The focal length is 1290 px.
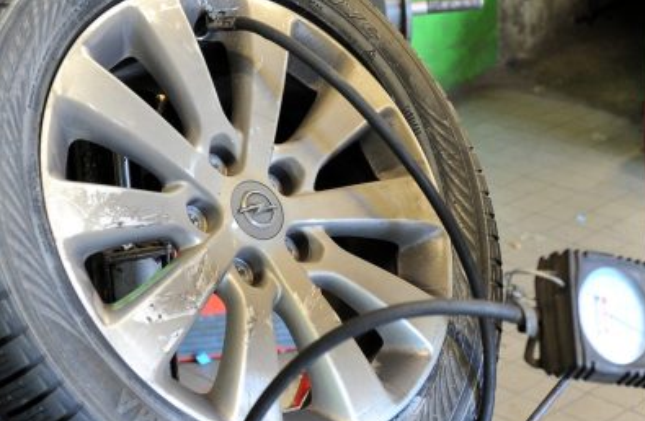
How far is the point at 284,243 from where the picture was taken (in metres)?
1.43

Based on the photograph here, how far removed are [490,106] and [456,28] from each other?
33 cm

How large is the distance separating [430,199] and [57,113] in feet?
1.33

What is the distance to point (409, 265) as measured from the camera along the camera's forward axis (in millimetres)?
1545

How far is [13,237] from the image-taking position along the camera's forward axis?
3.81 ft

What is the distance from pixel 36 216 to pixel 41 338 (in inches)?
5.1

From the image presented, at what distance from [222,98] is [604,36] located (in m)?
4.18

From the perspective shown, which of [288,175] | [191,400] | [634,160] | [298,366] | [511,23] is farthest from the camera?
[511,23]

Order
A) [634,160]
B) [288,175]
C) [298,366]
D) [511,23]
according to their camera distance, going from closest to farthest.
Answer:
[298,366] < [288,175] < [634,160] < [511,23]

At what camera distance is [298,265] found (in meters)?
1.42

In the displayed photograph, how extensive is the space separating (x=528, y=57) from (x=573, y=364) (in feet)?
14.6

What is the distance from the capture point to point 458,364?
1.43 meters

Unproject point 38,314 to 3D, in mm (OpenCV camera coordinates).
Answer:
(-257, 94, 1148)

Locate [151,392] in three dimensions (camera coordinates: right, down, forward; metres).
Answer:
(-0.16, 0.17, 1.21)

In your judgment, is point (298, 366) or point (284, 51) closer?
point (298, 366)

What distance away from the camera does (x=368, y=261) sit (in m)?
1.54

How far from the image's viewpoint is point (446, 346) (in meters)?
1.42

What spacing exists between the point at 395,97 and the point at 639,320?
1.73 ft

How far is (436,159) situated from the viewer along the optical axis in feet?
5.08

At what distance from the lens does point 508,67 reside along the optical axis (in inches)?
212

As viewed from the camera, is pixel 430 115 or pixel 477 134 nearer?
pixel 430 115

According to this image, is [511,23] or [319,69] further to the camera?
[511,23]

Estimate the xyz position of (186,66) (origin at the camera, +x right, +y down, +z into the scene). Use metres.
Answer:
(-0.15, -0.16, 1.42)
